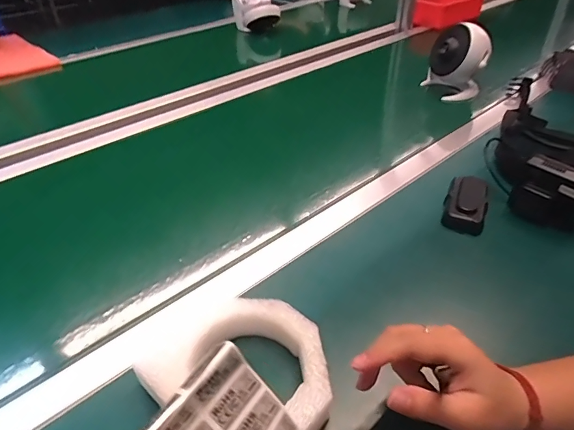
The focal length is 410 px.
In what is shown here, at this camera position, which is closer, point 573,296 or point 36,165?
point 573,296

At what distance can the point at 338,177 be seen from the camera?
172.2cm

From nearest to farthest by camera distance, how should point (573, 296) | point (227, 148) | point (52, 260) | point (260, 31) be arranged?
1. point (573, 296)
2. point (52, 260)
3. point (260, 31)
4. point (227, 148)

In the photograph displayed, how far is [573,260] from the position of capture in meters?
0.504

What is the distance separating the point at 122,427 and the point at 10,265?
553 mm

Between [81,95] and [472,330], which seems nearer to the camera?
[472,330]

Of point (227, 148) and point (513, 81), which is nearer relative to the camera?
point (513, 81)

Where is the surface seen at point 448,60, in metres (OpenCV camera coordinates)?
(0.338, -0.325, 0.863)

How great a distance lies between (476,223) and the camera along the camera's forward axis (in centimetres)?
52.7

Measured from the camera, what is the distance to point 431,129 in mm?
1050

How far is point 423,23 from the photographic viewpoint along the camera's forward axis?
1.275 metres

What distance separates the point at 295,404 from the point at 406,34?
1.243 metres

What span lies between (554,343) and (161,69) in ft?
4.096

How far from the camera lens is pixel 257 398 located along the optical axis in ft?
0.777

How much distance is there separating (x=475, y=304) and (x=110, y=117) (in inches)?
27.68

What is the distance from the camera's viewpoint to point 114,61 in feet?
4.208

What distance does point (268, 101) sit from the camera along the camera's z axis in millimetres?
1395

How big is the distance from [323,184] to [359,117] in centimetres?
39.4

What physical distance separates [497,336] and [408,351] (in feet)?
0.994

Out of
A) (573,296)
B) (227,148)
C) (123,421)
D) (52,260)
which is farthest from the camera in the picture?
(227,148)

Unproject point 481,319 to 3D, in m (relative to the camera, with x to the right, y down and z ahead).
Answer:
(0.245, 0.132, 0.521)

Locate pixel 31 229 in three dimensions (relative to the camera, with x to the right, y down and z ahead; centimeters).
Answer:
(-48.2, 2.7, 76.6)

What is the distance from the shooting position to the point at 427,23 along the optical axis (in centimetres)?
128.0
